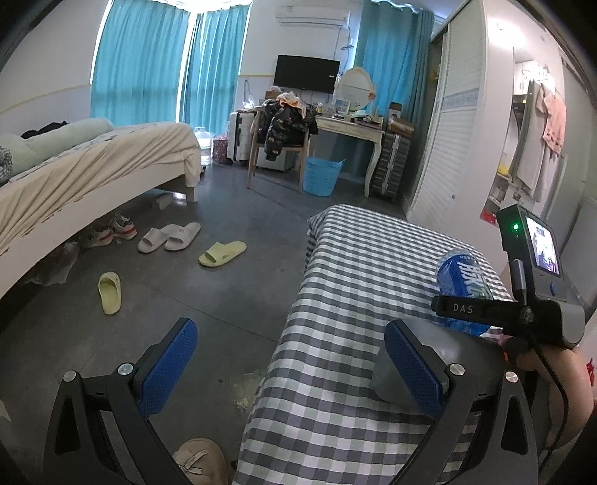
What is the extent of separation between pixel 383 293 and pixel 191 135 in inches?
59.03

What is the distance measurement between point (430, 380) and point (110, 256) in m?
1.342

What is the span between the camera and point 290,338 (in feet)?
0.653

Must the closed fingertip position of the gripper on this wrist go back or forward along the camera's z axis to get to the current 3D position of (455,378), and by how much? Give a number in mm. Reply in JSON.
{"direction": "back", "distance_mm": 74}

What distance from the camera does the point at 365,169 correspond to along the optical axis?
236.4 cm

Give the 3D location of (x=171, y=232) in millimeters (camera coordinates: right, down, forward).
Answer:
(-657, -127, 1146)

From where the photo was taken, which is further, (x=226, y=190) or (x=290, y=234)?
(x=226, y=190)

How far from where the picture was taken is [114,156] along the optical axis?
2.580 ft

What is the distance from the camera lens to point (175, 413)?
19.51 inches

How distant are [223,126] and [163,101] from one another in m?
1.006

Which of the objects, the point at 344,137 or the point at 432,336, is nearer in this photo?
the point at 432,336

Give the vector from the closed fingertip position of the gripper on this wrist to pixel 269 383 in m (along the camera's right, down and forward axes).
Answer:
(-0.016, 0.067, 0.034)

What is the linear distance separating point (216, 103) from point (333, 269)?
132.62 inches

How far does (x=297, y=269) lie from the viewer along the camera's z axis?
44.19 inches

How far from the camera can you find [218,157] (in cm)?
254.8

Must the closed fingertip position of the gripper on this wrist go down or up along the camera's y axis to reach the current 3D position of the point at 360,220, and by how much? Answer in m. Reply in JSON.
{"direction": "up", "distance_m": 0.103}

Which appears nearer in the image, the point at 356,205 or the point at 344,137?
the point at 356,205

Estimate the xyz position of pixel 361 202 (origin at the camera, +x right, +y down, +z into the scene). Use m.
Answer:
(0.669, -0.507, 2.051)

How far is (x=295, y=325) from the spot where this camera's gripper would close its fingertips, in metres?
0.087

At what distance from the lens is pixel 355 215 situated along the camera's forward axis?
0.439 m

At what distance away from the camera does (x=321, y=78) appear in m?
2.000

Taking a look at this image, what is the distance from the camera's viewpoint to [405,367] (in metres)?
0.083

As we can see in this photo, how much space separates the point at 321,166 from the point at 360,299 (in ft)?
5.763

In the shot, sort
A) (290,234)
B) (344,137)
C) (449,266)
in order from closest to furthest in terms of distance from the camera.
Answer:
1. (449,266)
2. (290,234)
3. (344,137)

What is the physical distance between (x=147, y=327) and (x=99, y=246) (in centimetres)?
72.0

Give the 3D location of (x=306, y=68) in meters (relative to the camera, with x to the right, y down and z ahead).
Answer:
(0.190, -2.131, 1.966)

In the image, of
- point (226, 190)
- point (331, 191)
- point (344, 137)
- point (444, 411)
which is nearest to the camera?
point (444, 411)
